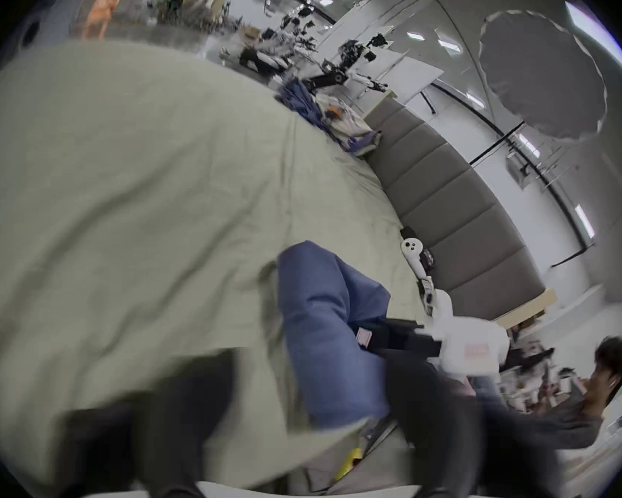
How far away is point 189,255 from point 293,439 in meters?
0.20

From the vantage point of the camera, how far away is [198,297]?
16.6 centimetres

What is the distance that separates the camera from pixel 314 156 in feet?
1.79

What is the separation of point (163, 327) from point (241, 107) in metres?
0.54

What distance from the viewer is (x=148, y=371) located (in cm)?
10.4

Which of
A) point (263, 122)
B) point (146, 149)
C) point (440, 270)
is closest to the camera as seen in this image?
point (146, 149)

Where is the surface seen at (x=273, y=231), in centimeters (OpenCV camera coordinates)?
(-5.1, -2.4, 28.2)

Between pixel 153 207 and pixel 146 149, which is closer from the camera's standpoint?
pixel 153 207

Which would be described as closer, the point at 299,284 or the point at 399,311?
the point at 299,284

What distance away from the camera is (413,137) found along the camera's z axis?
2.484 feet

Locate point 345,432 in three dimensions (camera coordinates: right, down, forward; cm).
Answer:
(4.0, 20.8, 17.7)

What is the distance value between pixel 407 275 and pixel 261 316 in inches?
17.88

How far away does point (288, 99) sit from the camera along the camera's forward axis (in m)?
0.74

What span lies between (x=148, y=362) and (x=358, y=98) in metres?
3.79

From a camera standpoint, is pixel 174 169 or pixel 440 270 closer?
pixel 174 169

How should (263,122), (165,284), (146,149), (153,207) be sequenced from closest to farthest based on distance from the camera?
(165,284)
(153,207)
(146,149)
(263,122)

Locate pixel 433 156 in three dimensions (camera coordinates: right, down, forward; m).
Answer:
(0.476, -0.367, 0.684)

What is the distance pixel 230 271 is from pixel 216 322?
58 mm

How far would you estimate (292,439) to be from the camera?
5.52 inches

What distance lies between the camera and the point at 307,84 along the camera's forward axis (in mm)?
2012

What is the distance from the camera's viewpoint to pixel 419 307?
48.3 centimetres

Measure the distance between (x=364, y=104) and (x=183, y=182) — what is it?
337.6 cm

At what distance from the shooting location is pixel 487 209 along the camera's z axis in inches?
20.35
